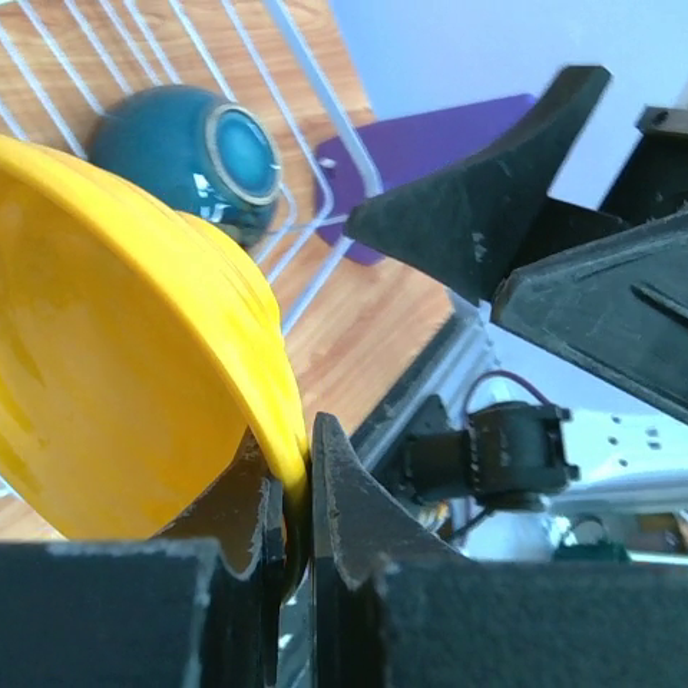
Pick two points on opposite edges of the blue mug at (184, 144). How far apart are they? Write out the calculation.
Real span ~ 10.3 cm
Opposite edges: (114, 107), (277, 194)
Apparent span = sqrt((277 - 114)**2 + (194 - 107)**2) = 185 px
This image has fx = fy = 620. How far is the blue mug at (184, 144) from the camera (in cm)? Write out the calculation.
Distance from the camera = focal length * real span / apparent span = 620 * 10.3 / 185 = 34.5 cm
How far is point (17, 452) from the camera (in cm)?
17.7
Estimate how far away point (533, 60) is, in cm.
68.2
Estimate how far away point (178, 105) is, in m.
0.339
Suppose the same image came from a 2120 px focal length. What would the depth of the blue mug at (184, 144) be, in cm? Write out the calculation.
Distance from the camera = focal length * real span / apparent span = 2120 * 10.3 / 185 = 118.0 cm
